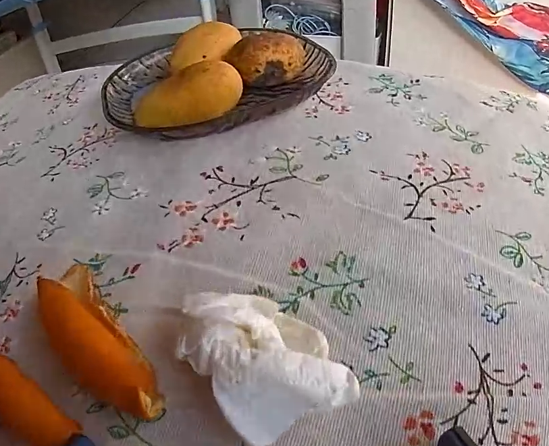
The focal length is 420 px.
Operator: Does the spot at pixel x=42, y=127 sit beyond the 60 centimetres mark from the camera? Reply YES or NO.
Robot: NO
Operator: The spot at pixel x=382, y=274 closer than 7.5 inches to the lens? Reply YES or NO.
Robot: YES
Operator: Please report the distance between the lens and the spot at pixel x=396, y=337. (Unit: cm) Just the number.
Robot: 12.8
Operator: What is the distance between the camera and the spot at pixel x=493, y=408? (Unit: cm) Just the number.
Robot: 10.6
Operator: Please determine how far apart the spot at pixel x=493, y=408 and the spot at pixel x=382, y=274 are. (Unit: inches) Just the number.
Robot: 2.4
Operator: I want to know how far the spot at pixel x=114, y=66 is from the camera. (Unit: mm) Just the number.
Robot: 327
